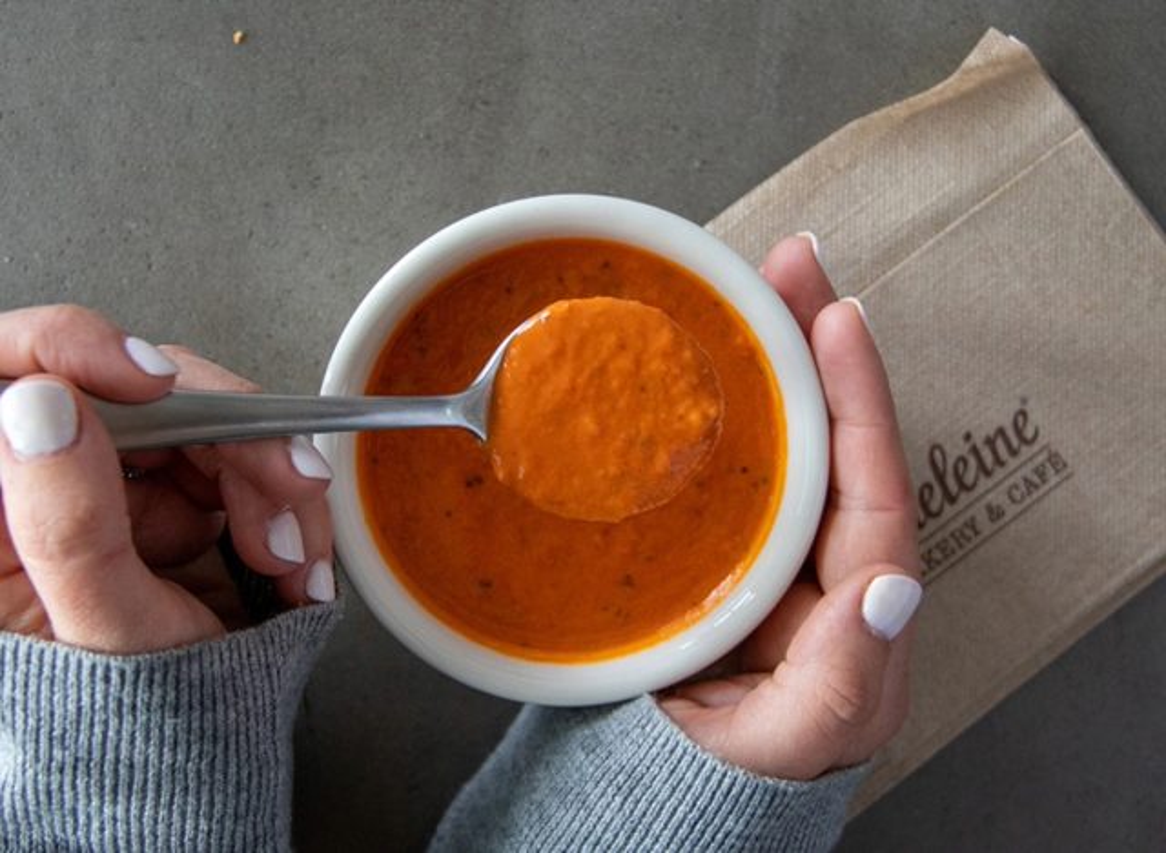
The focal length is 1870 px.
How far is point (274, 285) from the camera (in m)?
0.49
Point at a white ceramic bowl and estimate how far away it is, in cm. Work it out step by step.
Pixel: (780, 534)
Edges: (576, 195), (591, 702)
Size in the image = √((591 - 576)² + (702 - 195)²) = 507 px
Actual size ≈ 11.5 cm
Distance = focal length · actual size / size in the image = 1870 · 11.5 / 507 = 42.4 cm
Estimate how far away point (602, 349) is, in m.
0.40
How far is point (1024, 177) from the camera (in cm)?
49.7
